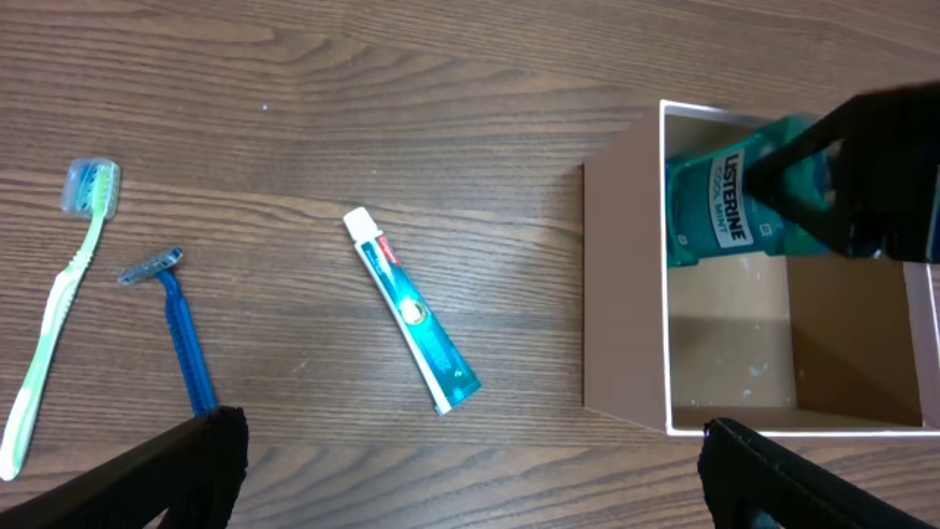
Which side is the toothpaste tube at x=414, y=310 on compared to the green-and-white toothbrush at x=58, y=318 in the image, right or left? Right.
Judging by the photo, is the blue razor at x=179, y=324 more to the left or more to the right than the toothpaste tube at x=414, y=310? Left.
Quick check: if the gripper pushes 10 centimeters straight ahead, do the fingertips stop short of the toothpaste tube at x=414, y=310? Yep.
